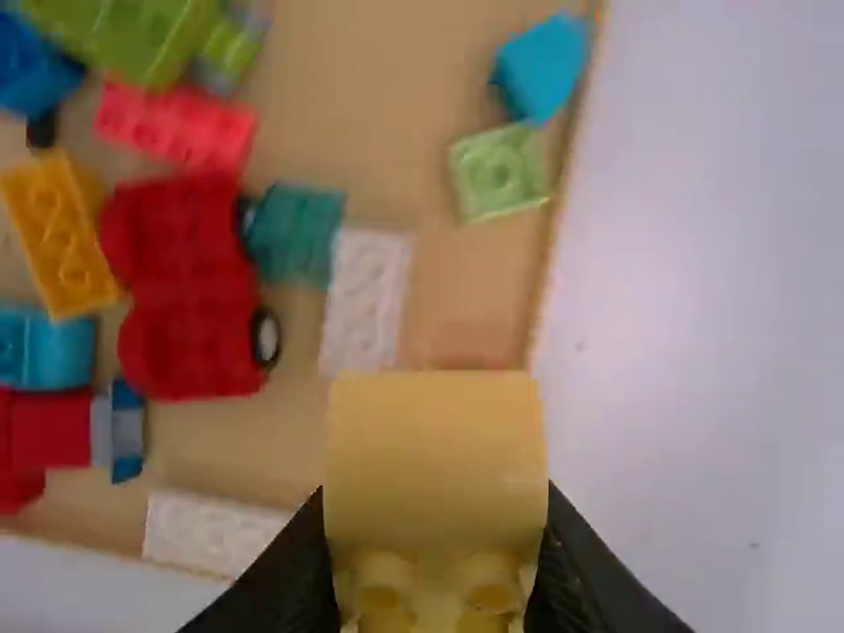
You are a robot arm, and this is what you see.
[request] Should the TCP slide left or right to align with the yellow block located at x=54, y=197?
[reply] left
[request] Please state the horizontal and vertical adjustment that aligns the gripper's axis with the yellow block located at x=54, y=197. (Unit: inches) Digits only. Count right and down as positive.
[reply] (-6, -1)
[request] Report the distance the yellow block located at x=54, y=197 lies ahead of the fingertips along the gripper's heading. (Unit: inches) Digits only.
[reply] 6
